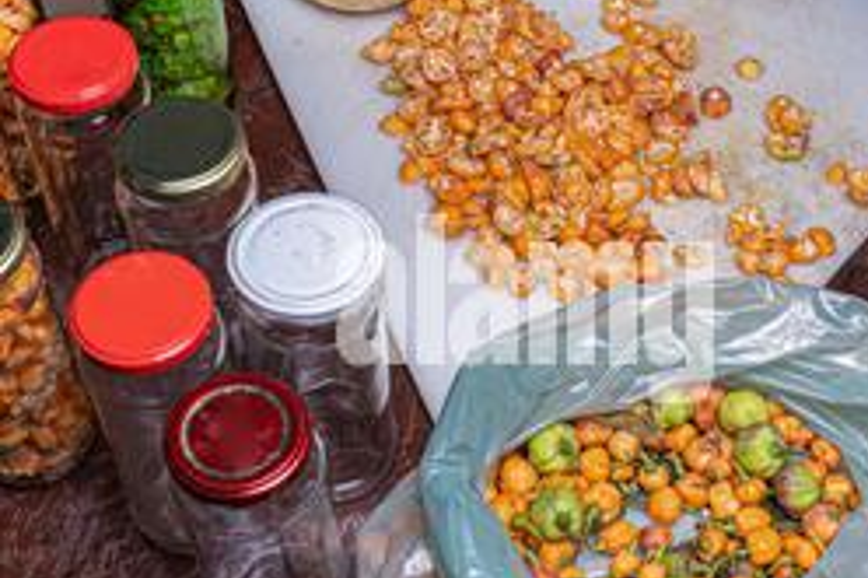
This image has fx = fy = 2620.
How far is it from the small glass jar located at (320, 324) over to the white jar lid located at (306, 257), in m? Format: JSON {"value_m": 0.03}
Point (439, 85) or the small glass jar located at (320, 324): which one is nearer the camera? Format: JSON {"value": "small glass jar located at (320, 324)"}
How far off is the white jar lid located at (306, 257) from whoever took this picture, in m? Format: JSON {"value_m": 1.20}
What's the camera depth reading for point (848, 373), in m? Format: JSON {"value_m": 1.25}
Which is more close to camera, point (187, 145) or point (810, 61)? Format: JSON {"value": "point (187, 145)"}
